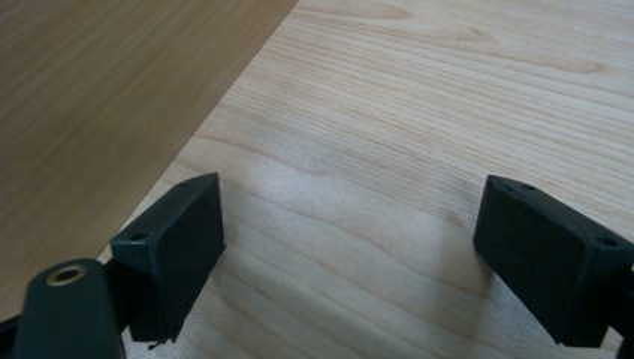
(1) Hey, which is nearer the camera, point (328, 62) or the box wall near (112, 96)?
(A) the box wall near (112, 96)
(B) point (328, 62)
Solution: A
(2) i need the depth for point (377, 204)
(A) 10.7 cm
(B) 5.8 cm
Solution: A
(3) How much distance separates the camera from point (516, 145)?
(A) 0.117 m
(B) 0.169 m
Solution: A
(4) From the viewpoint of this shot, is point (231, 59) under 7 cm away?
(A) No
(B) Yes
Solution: A
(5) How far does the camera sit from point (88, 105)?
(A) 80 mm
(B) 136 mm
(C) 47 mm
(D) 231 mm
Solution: A
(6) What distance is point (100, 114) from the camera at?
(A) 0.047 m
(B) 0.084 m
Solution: B
